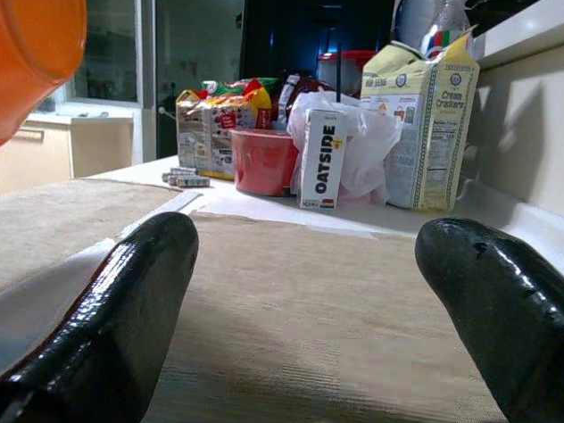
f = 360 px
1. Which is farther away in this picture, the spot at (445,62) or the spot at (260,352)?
the spot at (445,62)
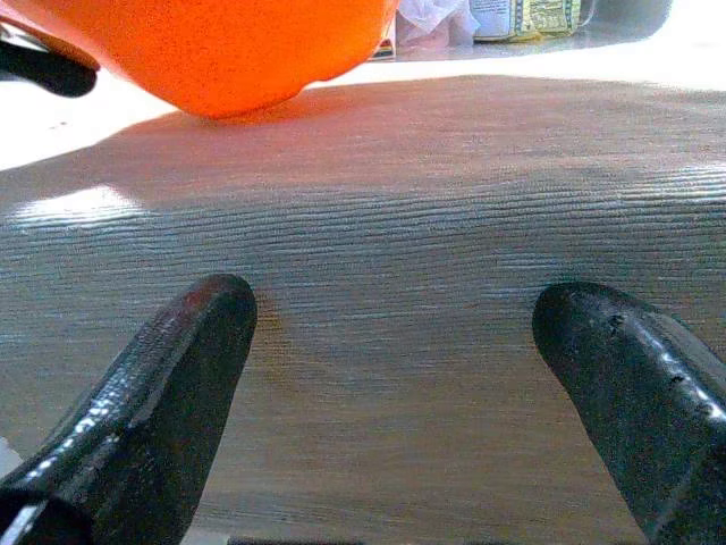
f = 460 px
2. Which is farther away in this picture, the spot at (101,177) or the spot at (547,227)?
the spot at (101,177)
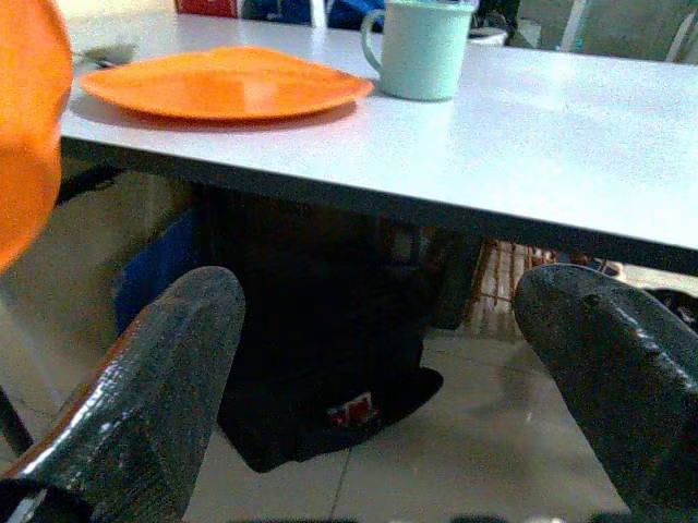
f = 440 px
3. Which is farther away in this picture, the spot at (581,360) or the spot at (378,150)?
the spot at (378,150)
